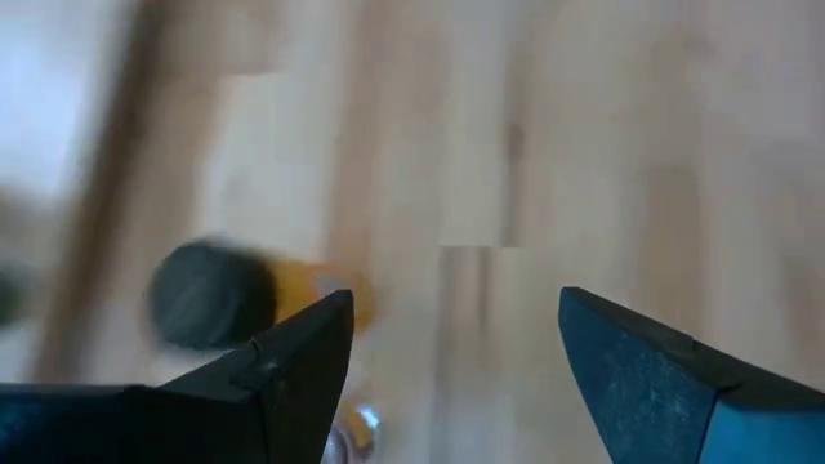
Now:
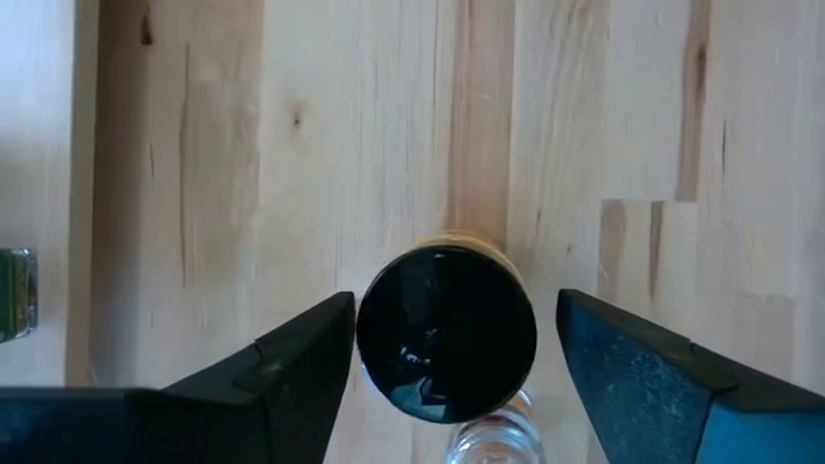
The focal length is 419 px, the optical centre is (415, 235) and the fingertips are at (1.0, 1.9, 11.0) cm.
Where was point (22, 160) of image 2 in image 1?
[23, 207]
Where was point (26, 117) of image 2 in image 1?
[30, 176]
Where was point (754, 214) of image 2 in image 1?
[564, 257]
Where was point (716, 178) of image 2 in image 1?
[531, 227]
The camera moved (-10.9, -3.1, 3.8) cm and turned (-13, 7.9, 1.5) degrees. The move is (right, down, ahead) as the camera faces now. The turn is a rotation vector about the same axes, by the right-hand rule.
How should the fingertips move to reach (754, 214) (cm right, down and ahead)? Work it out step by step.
Match in image 1: (564, 257)
Lens distortion: small
Corrected for the turn = (564, 257) rotated by (13, -7.9, -1.5) degrees = (502, 159)
Shift in x = 502 − 754 = -252 px
Pixels from centre = 502 − 415 = 87 px
Depth = (focal length × move right − pixels from centre × move ahead) ÷ shift = (419 × (-10.9) − 87 × 3.8) ÷ (-252) = (-4567.1 − 330.6) ÷ (-252) = -4897.7 ÷ (-252) = 19.4 cm
Right of the camera ≈ 16.0 cm
Down from the camera ≈ -1.0 cm
Offset = (right, down, depth) − fingertips = (16.0, -1.0, 19.4) − (1.0, 1.9, 11.0) = (15.0, -2.9, 8.4) cm
Between the fingers? no
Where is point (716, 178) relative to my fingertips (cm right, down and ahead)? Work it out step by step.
Match in image 1: (531, 227)
Lens distortion: small
Corrected for the turn = (531, 227) rotated by (13, -7.9, -1.5) degrees = (472, 129)
Shift in x = 472 − 716 = -244 px
Pixels from centre = 472 − 415 = 57 px
Depth = (focal length × move right − pixels from centre × move ahead) ÷ shift = (419 × (-10.9) − 57 × 3.8) ÷ (-244) = (-4567.1 − 216.6) ÷ (-244) = -4783.7 ÷ (-244) = 19.6 cm
Right of the camera ≈ 14.3 cm
Down from the camera ≈ -2.7 cm
Offset = (right, down, depth) − fingertips = (14.3, -2.7, 19.6) − (1.0, 1.9, 11.0) = (13.3, -4.6, 8.6) cm
Between the fingers? no
